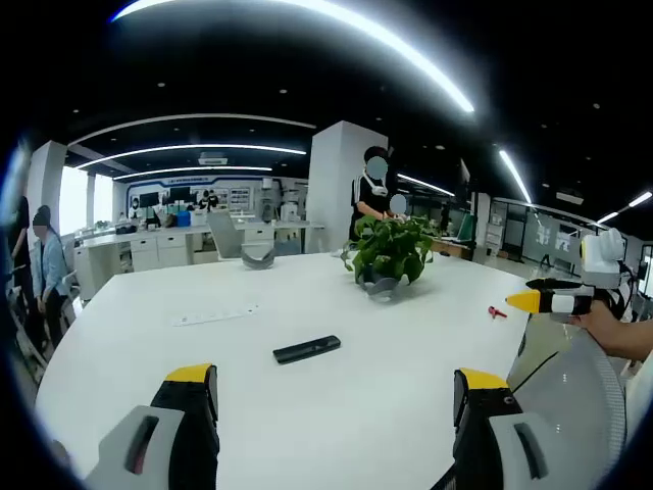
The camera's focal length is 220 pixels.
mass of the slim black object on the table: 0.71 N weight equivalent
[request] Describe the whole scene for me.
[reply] A white table in an open office or lab holds a leafy green plant, a slim black object, a white strip and a small red item, with yellow-tipped gripper parts at the bottom edge. Several people are around the room, and another yellow-tipped device is held by a hand on the right. Desks and a white pillar stand behind, under a black ceiling with bright strip lights.
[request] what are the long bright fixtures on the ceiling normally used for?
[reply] lighting the room
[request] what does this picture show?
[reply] A wide-angle view over a white tabletop with a few objects on it, in a busy office or lab space.
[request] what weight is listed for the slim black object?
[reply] 0.71 N
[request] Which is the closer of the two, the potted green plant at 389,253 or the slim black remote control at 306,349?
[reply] It looks like the slim black remote control is nearer.
